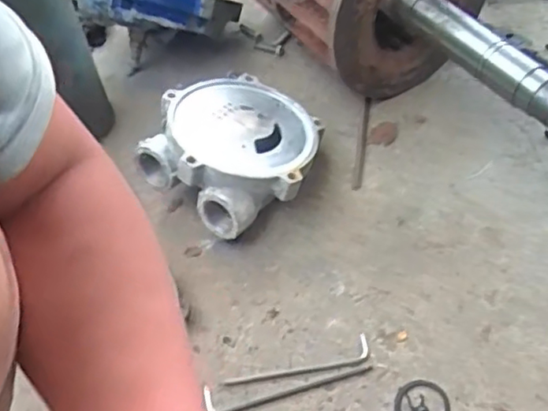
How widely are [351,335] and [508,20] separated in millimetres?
732

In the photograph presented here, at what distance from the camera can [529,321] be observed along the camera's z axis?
0.685 m

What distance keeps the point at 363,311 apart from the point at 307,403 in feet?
0.416

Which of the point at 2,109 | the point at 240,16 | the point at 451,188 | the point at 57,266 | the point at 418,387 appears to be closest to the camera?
the point at 2,109

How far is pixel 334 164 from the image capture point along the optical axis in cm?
89.3

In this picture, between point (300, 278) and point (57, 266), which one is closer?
point (57, 266)

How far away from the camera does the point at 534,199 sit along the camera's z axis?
803mm

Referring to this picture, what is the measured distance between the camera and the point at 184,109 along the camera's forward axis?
0.847m

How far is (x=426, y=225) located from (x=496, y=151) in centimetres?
17.8

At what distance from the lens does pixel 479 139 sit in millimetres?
887

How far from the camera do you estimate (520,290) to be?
0.712 m

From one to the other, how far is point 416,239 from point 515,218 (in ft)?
0.443

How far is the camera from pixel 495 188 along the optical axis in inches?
32.55

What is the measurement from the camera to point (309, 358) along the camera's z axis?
0.696m

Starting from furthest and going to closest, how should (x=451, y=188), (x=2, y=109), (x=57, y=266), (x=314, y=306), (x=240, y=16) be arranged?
(x=240, y=16), (x=451, y=188), (x=314, y=306), (x=57, y=266), (x=2, y=109)

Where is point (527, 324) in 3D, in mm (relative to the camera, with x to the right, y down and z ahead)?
(293, 138, 684)

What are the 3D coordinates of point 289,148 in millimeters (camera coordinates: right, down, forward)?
(24, -76, 829)

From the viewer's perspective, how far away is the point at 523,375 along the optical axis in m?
0.649

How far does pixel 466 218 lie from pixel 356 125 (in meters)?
0.240

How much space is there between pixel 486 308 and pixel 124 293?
0.497m

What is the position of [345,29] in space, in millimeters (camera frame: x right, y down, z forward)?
(98, -236, 821)

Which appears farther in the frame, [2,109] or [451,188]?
[451,188]

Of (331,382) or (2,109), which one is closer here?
(2,109)
